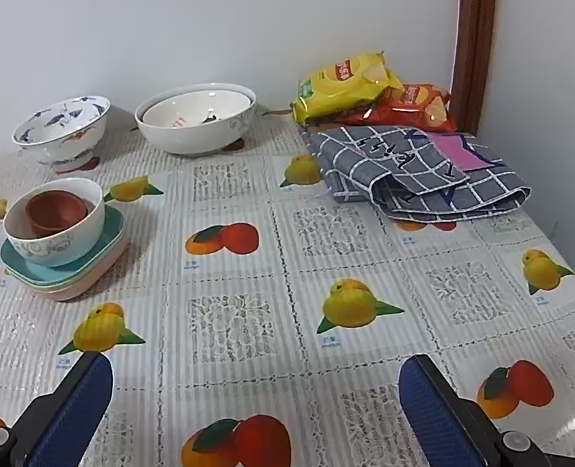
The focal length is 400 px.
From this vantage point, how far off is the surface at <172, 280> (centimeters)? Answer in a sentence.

The camera is separated from the surface at <172, 280> by 40.0cm.

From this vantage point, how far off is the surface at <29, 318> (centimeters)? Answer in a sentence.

The camera is separated from the surface at <29, 318> by 35.3cm.

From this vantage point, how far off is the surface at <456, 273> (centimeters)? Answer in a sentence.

The camera is separated from the surface at <456, 273> by 40.6cm.

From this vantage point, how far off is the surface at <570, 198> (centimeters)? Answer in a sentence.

The camera is separated from the surface at <570, 198> by 52.7cm.

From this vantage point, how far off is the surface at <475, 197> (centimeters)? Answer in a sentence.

The camera is separated from the surface at <475, 197> by 47.0cm.

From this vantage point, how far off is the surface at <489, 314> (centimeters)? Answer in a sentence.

The camera is separated from the surface at <489, 314> by 36.1cm.

